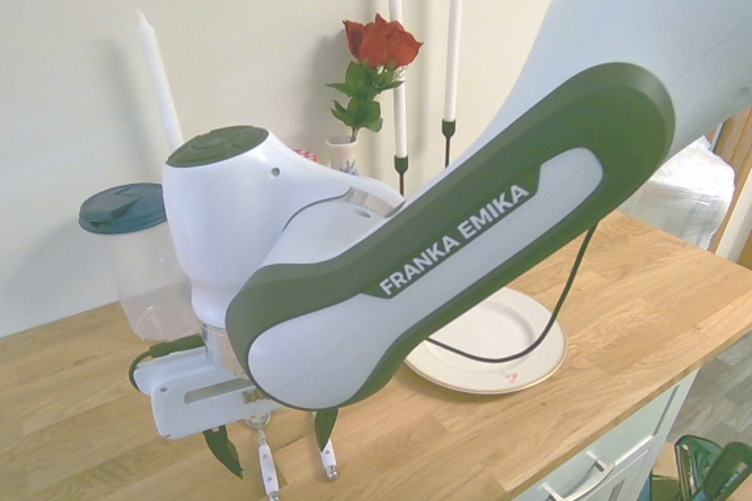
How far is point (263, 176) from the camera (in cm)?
33.0
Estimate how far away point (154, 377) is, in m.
0.42
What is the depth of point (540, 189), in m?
0.23
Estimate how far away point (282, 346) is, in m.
0.27
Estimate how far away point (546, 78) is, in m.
0.22
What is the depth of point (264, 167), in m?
0.33
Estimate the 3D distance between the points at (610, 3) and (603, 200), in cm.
8.2
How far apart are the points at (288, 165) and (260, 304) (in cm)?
11.2
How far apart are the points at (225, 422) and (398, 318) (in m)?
0.29
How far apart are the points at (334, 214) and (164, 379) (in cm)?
20.9
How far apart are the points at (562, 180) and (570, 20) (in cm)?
7.4
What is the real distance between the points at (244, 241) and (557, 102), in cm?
21.5
